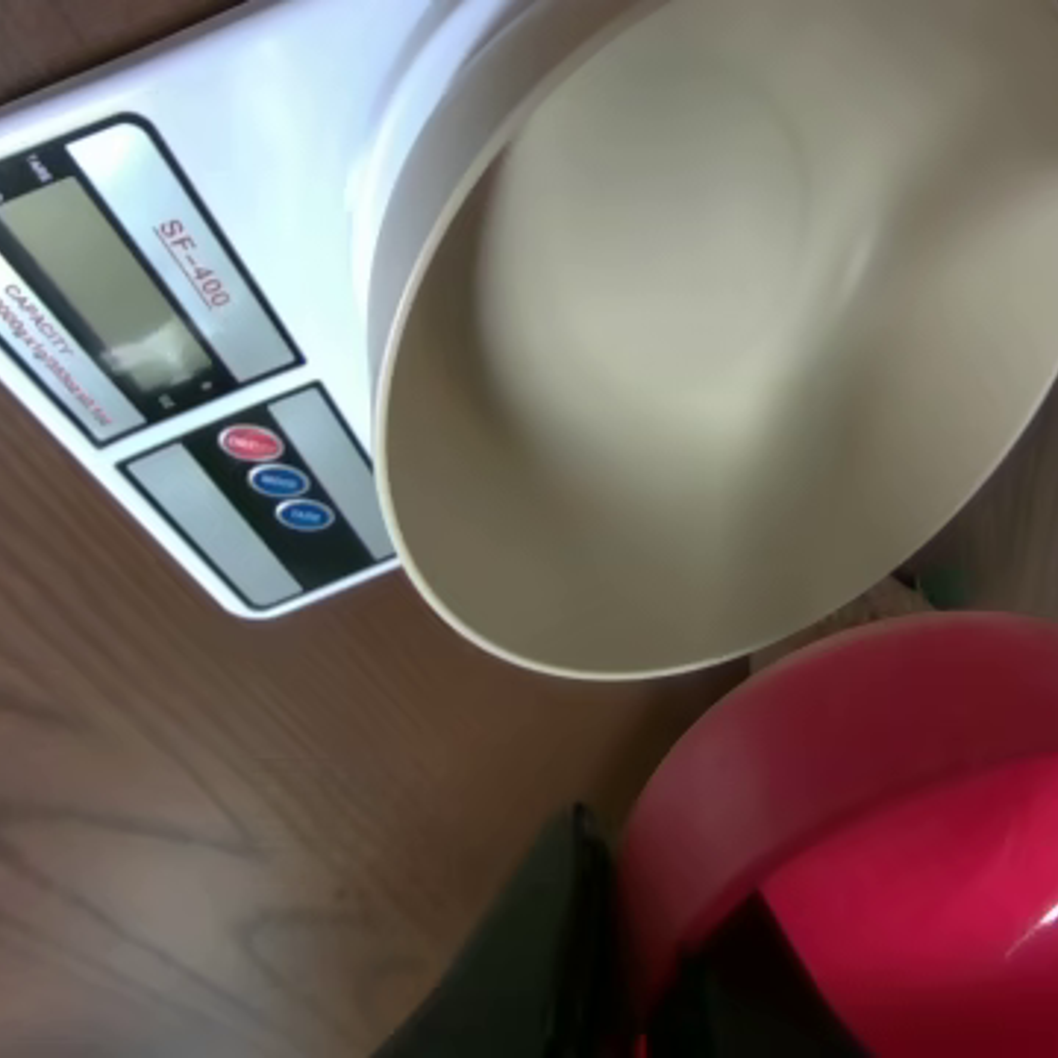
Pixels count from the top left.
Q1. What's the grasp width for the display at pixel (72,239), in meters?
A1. About 0.018 meters.

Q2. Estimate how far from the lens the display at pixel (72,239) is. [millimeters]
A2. 198 millimeters.

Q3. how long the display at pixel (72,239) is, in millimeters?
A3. It comes to about 51 millimeters.

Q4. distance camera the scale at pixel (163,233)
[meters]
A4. Maybe 0.203 meters.

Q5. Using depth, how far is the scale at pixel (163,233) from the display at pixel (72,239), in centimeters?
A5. Estimated: 1.8 centimeters.

